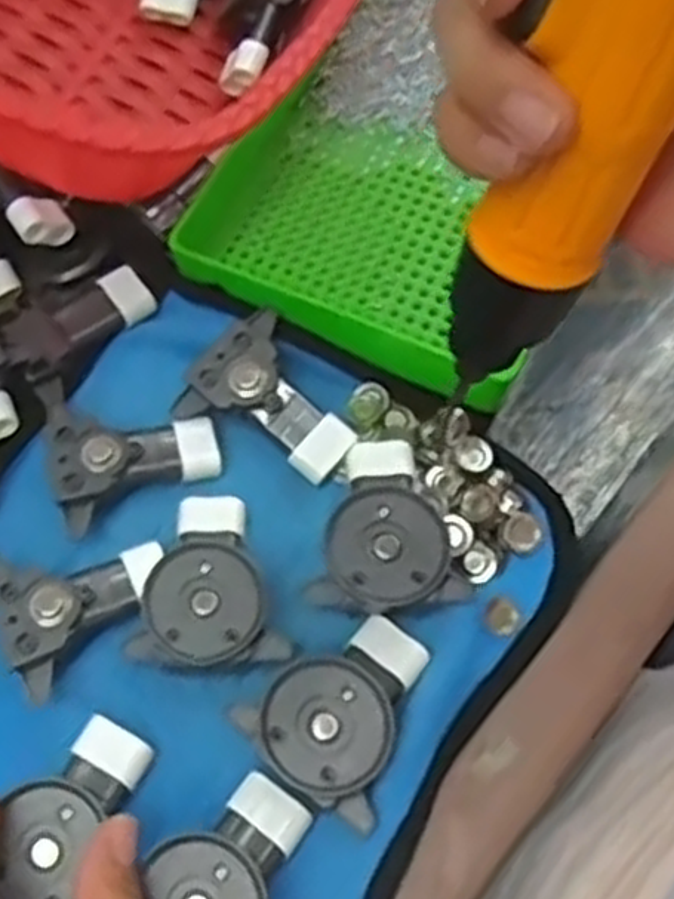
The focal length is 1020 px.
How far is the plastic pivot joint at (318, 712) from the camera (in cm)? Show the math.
Edge pixels: (280, 780), (429, 655)
Real size: about 6.4 cm
Size in the image = sqrt((429 - 280)^2 + (780 - 655)^2) = 194 px
Depth = focal length * real size / size in the image = 1020 * 6.4 / 194 = 33.6 cm
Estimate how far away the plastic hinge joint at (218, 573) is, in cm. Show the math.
Edge pixels: (209, 497), (209, 670)
Real size: about 6.2 cm
Size in the image = 670 - 497 = 173 px
Depth = focal length * real size / size in the image = 1020 * 6.2 / 173 = 36.6 cm
